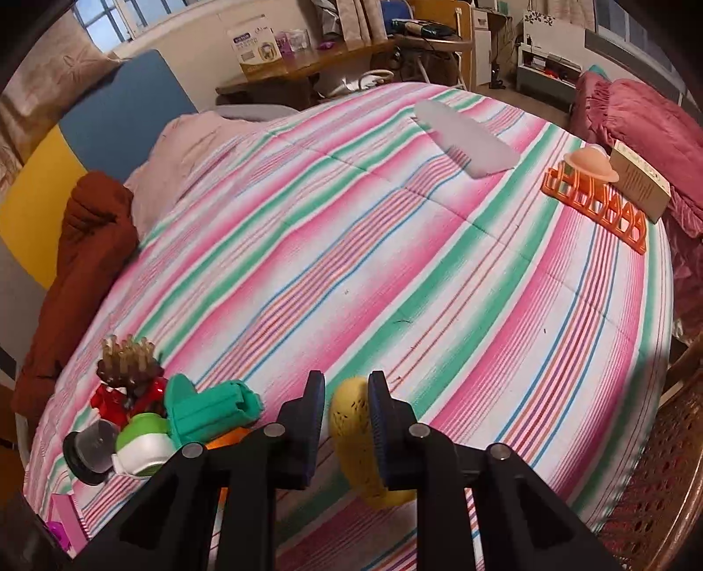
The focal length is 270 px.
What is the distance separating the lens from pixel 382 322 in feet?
0.58

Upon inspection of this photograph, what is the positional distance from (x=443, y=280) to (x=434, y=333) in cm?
4.0

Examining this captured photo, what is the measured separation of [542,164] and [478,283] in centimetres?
20.1

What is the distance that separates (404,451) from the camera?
0.07 metres

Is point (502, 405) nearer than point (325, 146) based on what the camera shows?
Yes

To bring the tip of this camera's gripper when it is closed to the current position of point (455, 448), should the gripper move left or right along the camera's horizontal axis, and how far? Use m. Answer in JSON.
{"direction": "right", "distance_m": 0.032}

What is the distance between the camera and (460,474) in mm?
58

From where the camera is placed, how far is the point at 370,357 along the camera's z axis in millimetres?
168

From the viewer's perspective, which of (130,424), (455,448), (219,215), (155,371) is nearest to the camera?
(455,448)

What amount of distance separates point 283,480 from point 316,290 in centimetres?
14.8

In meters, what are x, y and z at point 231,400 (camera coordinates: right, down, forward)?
(-0.067, 0.055, 0.142)

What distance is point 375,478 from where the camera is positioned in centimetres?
10.7

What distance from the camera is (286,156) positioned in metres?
0.30

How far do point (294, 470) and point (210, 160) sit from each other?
1.447 ft

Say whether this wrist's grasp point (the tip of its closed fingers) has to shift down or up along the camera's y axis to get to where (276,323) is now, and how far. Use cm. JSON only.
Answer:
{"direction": "up", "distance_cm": 2.4}

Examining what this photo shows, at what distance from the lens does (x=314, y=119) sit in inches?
13.31

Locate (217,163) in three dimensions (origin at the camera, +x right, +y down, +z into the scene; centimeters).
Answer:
(-19.6, -21.9, 33.7)

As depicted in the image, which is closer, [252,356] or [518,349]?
[518,349]

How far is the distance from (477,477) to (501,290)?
13.8cm

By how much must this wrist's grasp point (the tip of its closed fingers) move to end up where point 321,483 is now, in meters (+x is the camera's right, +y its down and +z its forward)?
(-0.015, 0.069, 0.007)

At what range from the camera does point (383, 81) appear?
699 millimetres

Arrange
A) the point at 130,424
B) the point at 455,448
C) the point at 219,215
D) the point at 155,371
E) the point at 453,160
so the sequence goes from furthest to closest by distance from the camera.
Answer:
the point at 219,215 > the point at 453,160 > the point at 155,371 > the point at 130,424 > the point at 455,448

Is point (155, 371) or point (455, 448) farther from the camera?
point (155, 371)

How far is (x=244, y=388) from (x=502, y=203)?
0.25 meters

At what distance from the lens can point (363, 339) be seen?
175 mm

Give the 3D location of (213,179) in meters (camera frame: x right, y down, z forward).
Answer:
(-0.187, -0.180, 0.320)

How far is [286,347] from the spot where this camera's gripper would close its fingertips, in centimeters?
7.0
